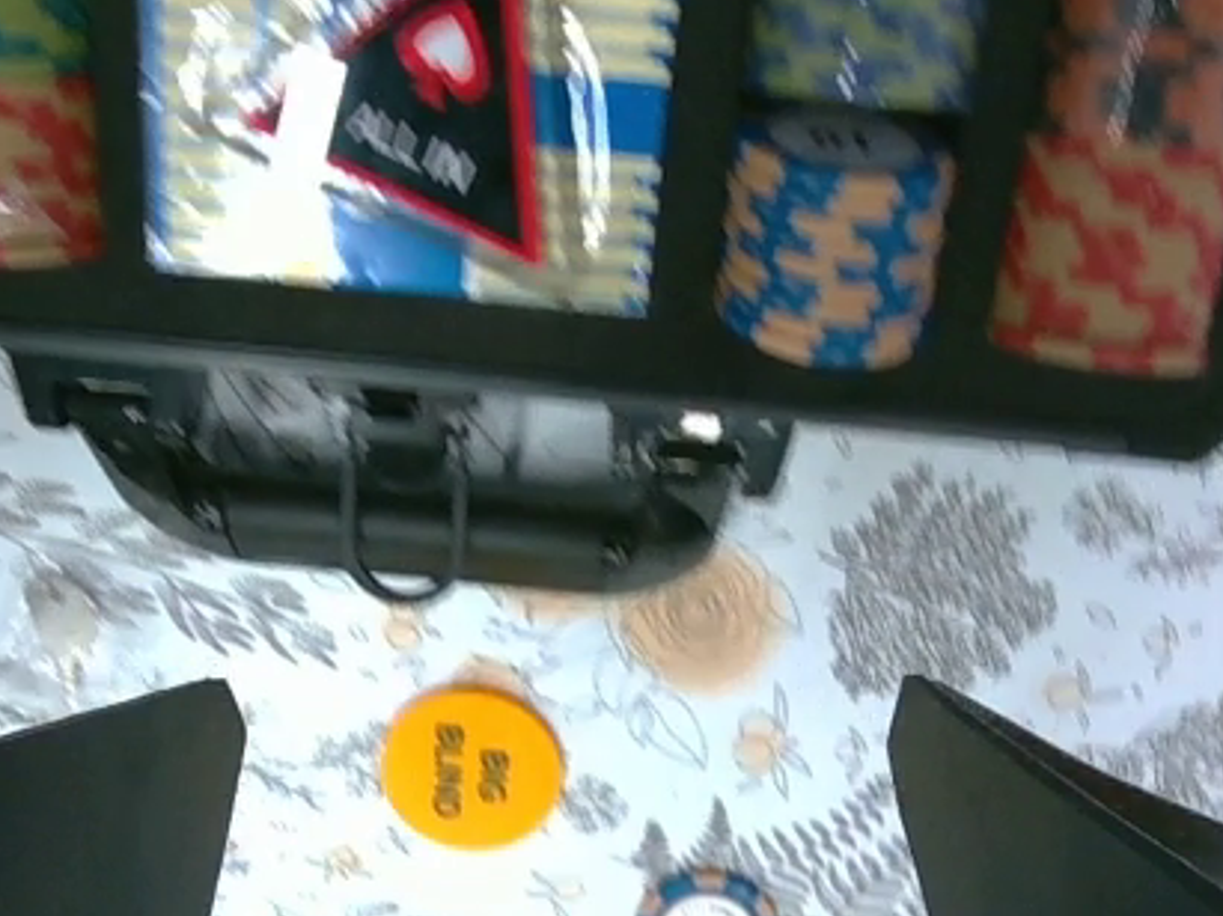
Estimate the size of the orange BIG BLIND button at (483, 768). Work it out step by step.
Actual size ≈ 4.8 cm
Edge pixels: (382, 768), (560, 768)
Size in pixels = 560 - 382 = 178 px
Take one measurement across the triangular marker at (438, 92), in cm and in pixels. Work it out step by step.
Actual size ≈ 3.2 cm
Edge pixels: (341, 100), (528, 85)
Size in pixels = √((528 - 341)² + (100 - 85)²) = 188 px
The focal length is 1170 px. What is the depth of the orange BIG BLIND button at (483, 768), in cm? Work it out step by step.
Distance = focal length × actual size / size in pixels = 1170 × 4.8 / 178 = 31.6 cm
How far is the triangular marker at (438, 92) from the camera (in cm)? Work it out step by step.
Distance = focal length × actual size / size in pixels = 1170 × 3.2 / 188 = 19.9 cm
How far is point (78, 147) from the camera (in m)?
0.208
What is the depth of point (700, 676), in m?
0.303
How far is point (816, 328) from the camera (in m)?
0.203
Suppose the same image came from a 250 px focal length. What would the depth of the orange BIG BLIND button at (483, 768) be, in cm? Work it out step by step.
Distance = focal length × actual size / size in pixels = 250 × 4.8 / 178 = 6.7 cm
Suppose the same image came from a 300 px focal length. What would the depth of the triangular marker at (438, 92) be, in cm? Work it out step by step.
Distance = focal length × actual size / size in pixels = 300 × 3.2 / 188 = 5.1 cm
